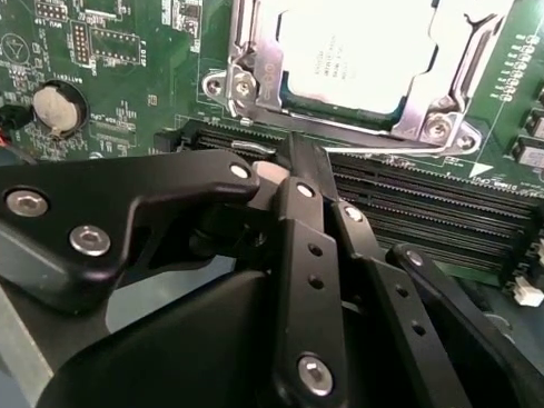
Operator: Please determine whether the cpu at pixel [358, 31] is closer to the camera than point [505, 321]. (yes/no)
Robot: Yes
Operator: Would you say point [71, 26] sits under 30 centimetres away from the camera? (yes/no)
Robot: Yes
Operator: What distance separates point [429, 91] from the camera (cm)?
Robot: Somewhere near 15 centimetres.
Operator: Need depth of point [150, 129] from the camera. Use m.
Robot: Maybe 0.18 metres.
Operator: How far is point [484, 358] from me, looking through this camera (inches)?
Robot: It's about 4 inches away.
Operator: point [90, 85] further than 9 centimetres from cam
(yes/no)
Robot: Yes
